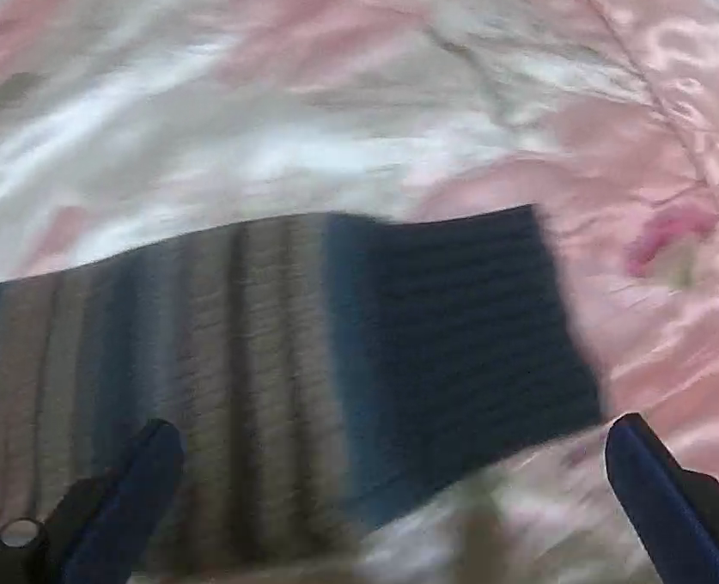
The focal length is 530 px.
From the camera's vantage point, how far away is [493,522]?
165mm

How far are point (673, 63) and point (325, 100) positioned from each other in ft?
0.592

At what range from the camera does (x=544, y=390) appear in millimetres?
176

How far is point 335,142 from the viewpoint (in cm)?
23.2

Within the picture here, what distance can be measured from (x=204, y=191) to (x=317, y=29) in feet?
0.373

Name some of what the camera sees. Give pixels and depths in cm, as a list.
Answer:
- dark blue cuff [479,329]: 18.7 cm

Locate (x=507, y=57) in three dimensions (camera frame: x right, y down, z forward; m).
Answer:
(0.072, -0.116, 0.236)

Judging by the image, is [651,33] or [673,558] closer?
[673,558]

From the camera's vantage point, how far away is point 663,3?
0.234m

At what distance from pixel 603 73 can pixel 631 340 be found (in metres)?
0.134

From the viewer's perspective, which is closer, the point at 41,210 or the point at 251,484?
the point at 251,484

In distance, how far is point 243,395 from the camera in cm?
19.5

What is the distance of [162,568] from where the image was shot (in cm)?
17.6

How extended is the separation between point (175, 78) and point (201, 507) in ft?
0.751

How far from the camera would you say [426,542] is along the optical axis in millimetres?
167

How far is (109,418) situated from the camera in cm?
20.3

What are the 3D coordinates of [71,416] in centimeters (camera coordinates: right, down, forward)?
(-12.9, 5.6, 20.7)

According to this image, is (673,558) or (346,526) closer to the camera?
(673,558)
